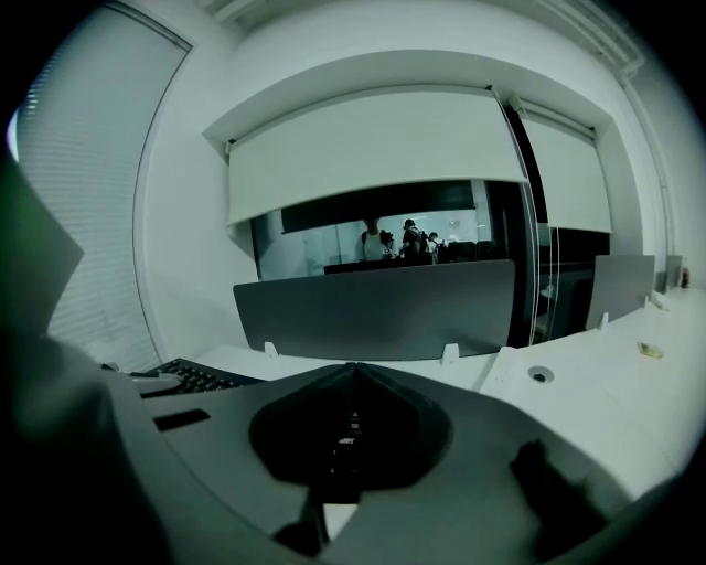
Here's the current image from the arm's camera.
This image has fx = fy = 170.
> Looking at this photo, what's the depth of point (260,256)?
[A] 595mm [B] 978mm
B
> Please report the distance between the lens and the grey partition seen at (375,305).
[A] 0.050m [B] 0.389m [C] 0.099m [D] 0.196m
B
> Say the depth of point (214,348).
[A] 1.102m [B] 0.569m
B
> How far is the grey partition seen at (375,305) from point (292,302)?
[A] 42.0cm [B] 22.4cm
B
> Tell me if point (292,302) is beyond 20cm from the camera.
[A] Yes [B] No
A
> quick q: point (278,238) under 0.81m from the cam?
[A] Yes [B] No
B
